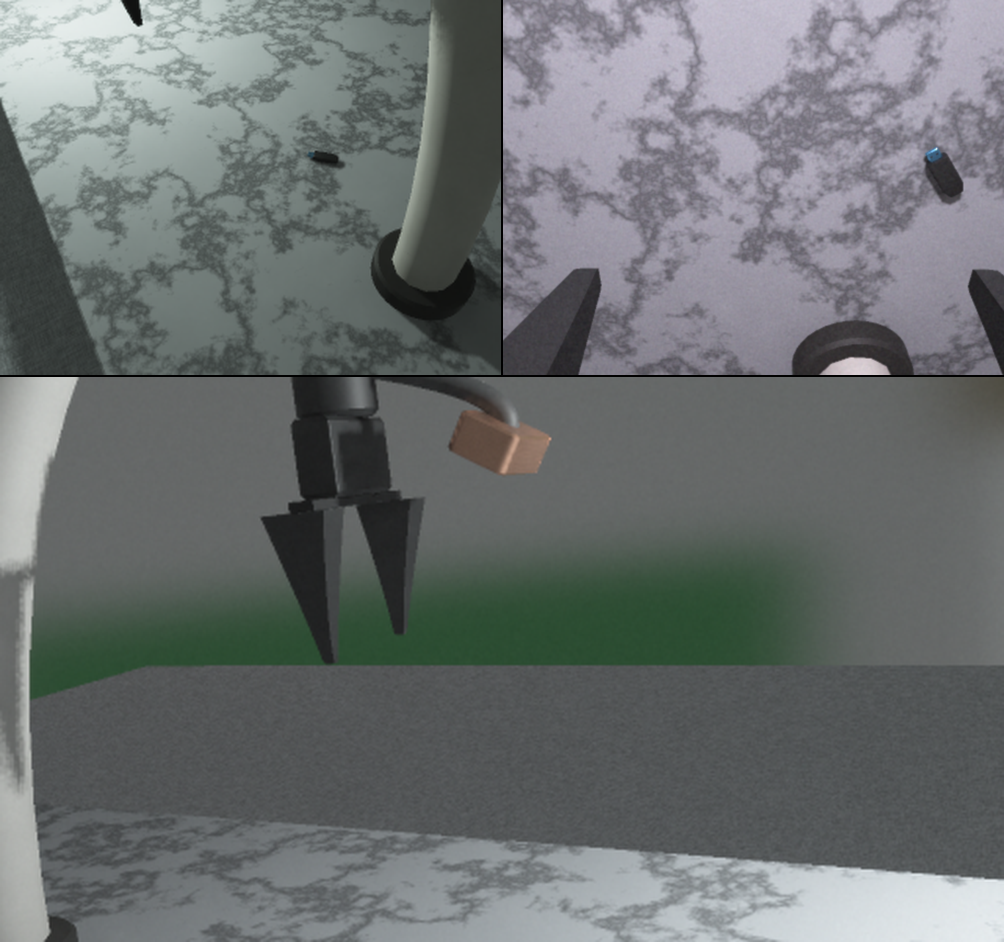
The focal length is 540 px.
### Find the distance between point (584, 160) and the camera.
0.329 meters.

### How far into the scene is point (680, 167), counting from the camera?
0.333 meters.

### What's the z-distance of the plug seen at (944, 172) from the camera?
0.331 meters.

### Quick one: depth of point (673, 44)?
0.293 meters.

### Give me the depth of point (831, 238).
0.363 meters.

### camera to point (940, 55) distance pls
0.300 meters.

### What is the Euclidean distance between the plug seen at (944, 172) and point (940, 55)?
0.072 meters.

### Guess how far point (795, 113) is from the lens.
0.316 meters.

